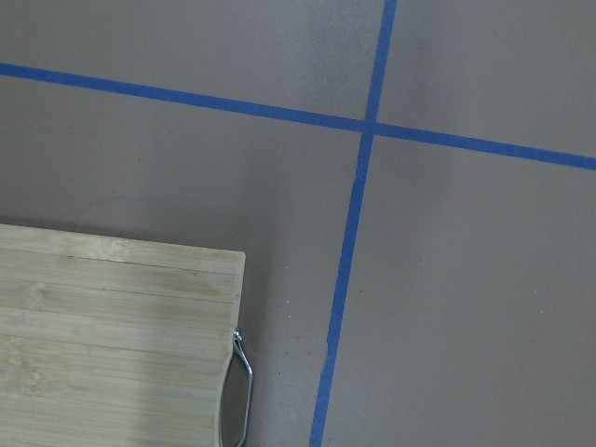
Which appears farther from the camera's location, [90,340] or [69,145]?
[69,145]

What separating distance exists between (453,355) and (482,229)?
4.31 inches

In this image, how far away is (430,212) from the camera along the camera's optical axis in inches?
14.46

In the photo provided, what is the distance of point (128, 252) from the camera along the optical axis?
0.347 m

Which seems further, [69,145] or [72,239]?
[69,145]

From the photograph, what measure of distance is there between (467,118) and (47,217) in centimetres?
37.1

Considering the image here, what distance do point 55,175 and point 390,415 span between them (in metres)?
0.351

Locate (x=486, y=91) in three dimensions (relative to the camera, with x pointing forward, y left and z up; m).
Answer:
(0.372, -0.163, 0.113)

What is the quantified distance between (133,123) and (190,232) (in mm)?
107

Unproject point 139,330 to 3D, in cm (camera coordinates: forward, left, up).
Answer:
(34.4, 12.7, -8.7)

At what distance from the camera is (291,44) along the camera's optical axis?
14.74 inches

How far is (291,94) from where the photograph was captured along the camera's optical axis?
37.2 centimetres

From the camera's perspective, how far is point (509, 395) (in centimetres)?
36.0

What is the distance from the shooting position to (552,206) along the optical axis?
36.7 cm

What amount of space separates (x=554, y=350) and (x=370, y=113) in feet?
0.837

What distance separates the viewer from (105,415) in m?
0.340

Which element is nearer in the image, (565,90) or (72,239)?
(72,239)

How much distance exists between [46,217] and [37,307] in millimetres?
76

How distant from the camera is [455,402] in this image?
0.360m

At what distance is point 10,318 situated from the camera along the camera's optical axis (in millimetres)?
345

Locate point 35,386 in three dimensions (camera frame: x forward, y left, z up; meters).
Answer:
(0.341, 0.209, -0.132)
